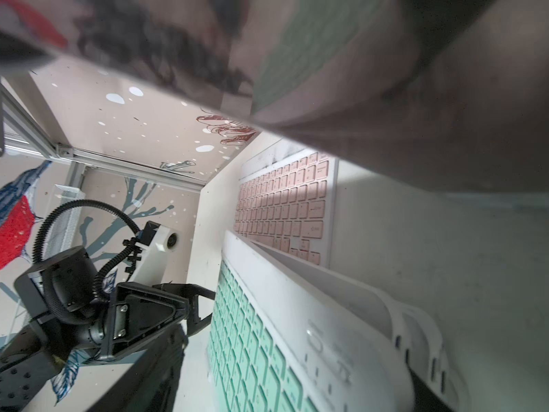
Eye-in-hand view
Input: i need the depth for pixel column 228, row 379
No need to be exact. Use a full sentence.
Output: The range from the camera to pixel column 228, row 379 is 180 mm.
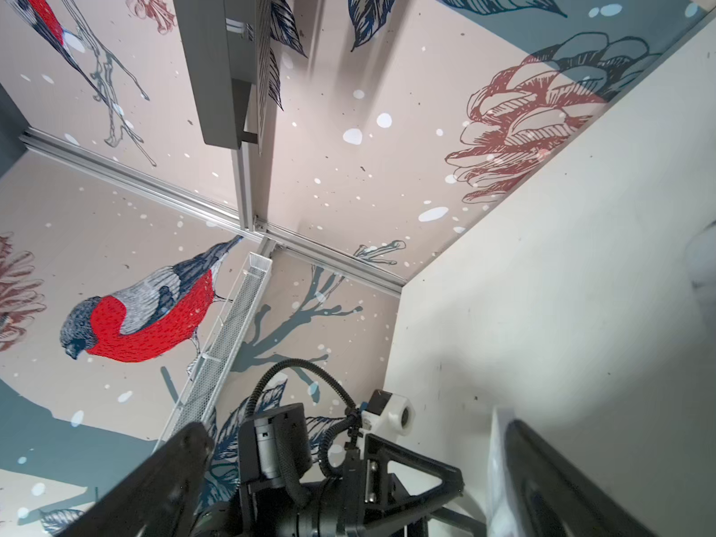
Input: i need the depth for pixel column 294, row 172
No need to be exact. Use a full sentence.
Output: The range from the camera to pixel column 294, row 172 is 593 mm.
